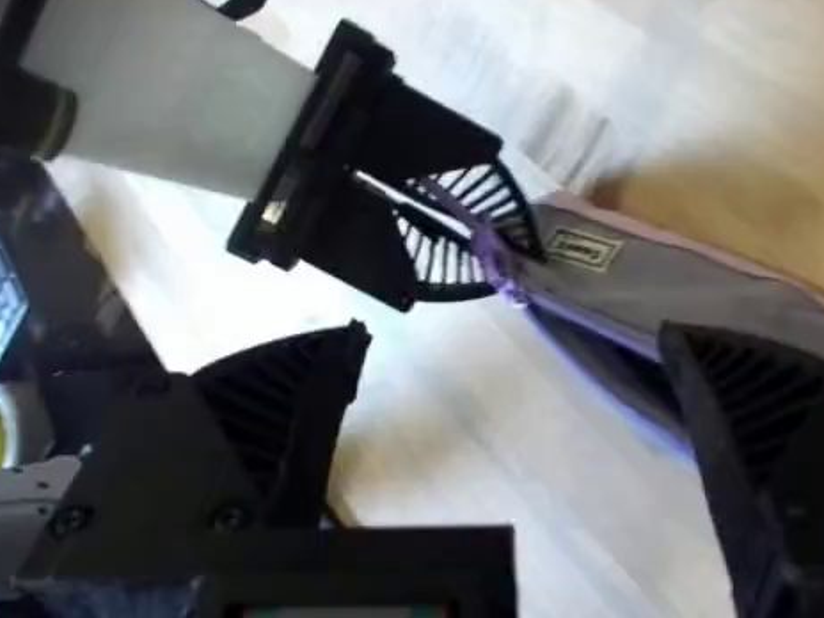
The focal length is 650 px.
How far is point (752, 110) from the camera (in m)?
0.330
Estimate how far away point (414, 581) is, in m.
0.094
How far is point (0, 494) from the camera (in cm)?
33.1
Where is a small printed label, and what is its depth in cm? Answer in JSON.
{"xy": [579, 247], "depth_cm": 31.2}
